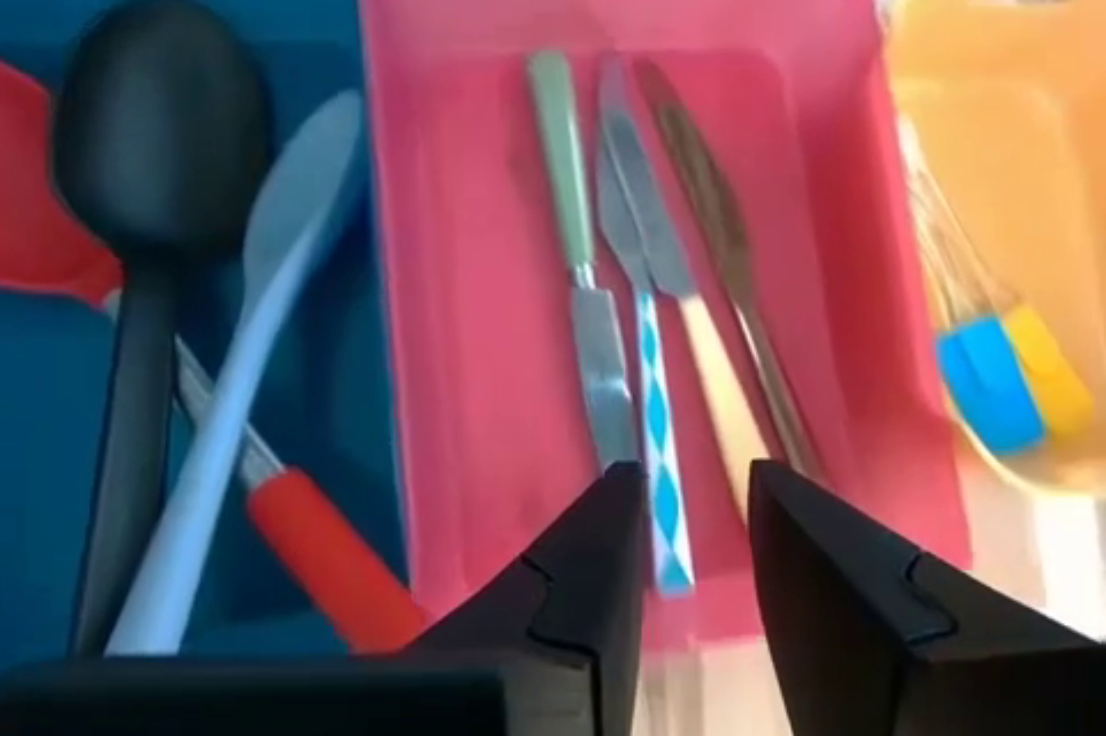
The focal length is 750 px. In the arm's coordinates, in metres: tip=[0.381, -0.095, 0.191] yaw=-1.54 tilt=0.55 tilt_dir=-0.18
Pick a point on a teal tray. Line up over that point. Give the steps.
Teal tray: at (1, 516)
Where the gripper would land: (600, 505)
Offset right in the image: about -0.215 m
Offset up in the image: about -0.006 m
Image right, in the arm's axes = (cos(yaw), sin(yaw)) = (cos(-1.54), sin(-1.54)) = (0.031, -1.000)
Image up, in the arm's axes = (-sin(yaw), cos(yaw)) = (1.000, 0.031)
Move = offset right * image right + offset up * image up = -0.215 * (0.031, -1.000) + (-0.006) * (1.000, 0.031) = (-0.013, 0.215) m
Target = tip + move = (0.381, -0.095) + (-0.013, 0.215) = (0.368, 0.120) m
Length of the move = sqrt((-0.013)^2 + 0.215^2) = 0.215 m
Lined up before moving (within 0.02 m)? 0.215 >= 0.02, so no
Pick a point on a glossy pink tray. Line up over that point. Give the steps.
Glossy pink tray: at (440, 309)
Where the gripper would land: (600, 505)
Offset right in the image: about -0.067 m
Offset up in the image: about 0.077 m
Image right, in the arm's axes = (cos(yaw), sin(yaw)) = (cos(-1.54), sin(-1.54)) = (0.031, -1.000)
Image up, in the arm's axes = (-sin(yaw), cos(yaw)) = (1.000, 0.031)
Move = offset right * image right + offset up * image up = -0.067 * (0.031, -1.000) + 0.077 * (1.000, 0.031) = (0.075, 0.069) m
Target = tip + move = (0.381, -0.095) + (0.075, 0.069) = (0.456, -0.026) m
Length of the move = sqrt(0.075^2 + 0.069^2) = 0.102 m
Lined up before moving (within 0.02 m)? 0.102 >= 0.02, so no
